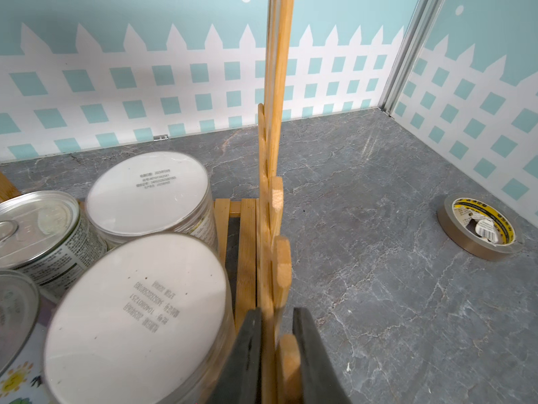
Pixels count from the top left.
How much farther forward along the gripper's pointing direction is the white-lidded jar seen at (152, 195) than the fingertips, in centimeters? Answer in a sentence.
The approach-axis offset between the TCP and the white-lidded jar seen at (152, 195) is 8.5 centimeters.
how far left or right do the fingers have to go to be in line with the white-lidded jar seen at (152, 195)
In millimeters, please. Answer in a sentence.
Taken left-right from the claw, the white-lidded jar seen at (152, 195) is located 90 millimeters to the left.
